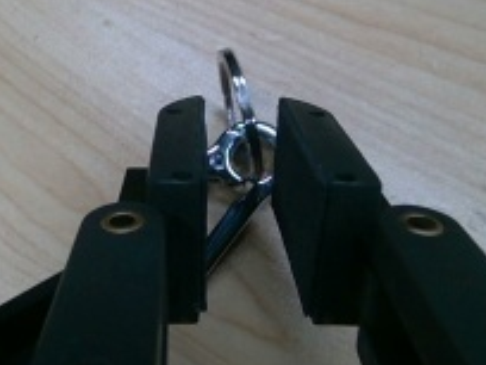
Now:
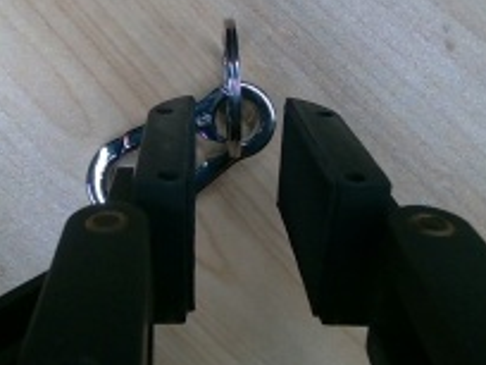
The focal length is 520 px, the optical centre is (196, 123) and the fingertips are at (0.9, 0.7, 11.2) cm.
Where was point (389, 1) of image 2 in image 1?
[363, 41]
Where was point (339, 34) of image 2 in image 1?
[328, 75]
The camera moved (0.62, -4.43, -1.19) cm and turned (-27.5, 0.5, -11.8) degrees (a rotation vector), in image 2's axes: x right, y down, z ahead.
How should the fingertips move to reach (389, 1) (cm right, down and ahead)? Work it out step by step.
In image 1: (363, 41)
Lens distortion: small
With the camera's turn undone = (363, 41) rotated by (27.5, -0.5, 11.8) degrees = (437, -210)
Parallax in y = -210 - 1 = -211 px
Pixels from centre = -210 - 123 = -333 px
Depth = (focal length * move down - pixels from centre * move ahead) / parallax = (520 * (-4.43) - (-333) * (-1.19)) / (-211) = (-2303.6 - 396.27) / (-211) = -2699.87 / (-211) = 12.8 cm
Right of the camera = (x - centre x) * depth / focal length = (389 - 196) * 12.8 / 520 = 4.8 cm
Down from the camera = (y - centre y) * depth / focal length = (1 - 123) * 12.8 / 520 = -3.0 cm
Offset = (right, down, depth) - fingertips = (4.8, -3.0, 12.8) - (0.9, 0.7, 11.2) = (3.9, -3.7, 1.6) cm
Between the fingers? no
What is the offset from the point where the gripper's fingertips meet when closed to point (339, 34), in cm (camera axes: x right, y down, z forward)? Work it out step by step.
In image 1: (328, 75)
Lens distortion: small
With the camera's turn undone = (328, 75) rotated by (27.5, -0.5, 11.8) degrees = (382, -173)
Parallax in y = -173 - 34 = -207 px
Pixels from centre = -173 - 123 = -296 px
Depth = (focal length * move down - pixels from centre * move ahead) / parallax = (520 * (-4.43) - (-296) * (-1.19)) / (-207) = (-2303.6 - 352.24) / (-207) = -2655.84 / (-207) = 12.8 cm
Right of the camera = (x - centre x) * depth / focal length = (339 - 196) * 12.8 / 520 = 3.5 cm
Down from the camera = (y - centre y) * depth / focal length = (34 - 123) * 12.8 / 520 = -2.2 cm
Offset = (right, down, depth) - fingertips = (3.5, -2.2, 12.8) - (0.9, 0.7, 11.2) = (2.6, -2.9, 1.6) cm
Between the fingers? no
